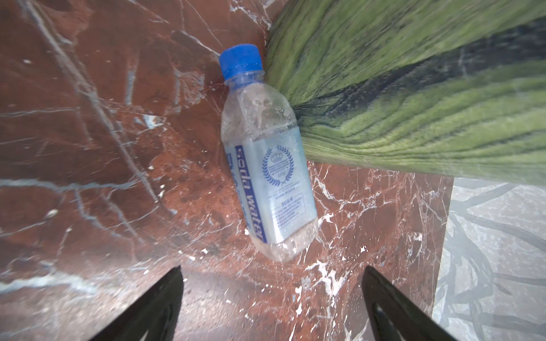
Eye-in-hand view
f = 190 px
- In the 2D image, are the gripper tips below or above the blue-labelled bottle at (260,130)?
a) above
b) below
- b) below
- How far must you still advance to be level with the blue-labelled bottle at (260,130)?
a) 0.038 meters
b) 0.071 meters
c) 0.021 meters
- b) 0.071 meters
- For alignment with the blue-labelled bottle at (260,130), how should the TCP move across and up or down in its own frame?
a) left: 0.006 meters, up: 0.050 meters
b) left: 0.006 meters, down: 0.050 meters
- a) left: 0.006 meters, up: 0.050 meters
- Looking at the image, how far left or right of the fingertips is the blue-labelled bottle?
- Left: 0.006 meters
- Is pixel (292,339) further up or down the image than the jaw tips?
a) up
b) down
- b) down
